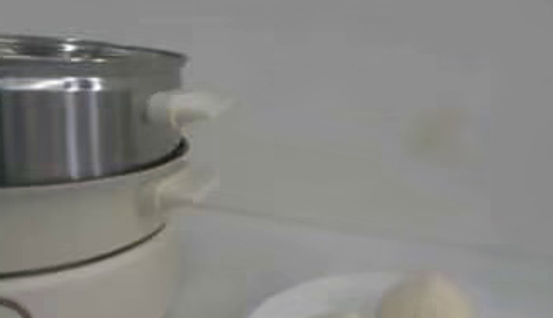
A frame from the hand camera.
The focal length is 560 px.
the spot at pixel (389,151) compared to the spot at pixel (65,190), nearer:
The spot at pixel (65,190).
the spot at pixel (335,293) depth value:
0.514 m.
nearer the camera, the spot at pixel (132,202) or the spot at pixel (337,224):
The spot at pixel (132,202).
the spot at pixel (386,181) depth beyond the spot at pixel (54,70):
0.391 m.
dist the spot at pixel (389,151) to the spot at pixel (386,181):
0.040 m.
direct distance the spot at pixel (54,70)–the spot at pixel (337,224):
0.480 m.
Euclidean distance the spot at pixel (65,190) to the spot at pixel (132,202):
0.054 m.
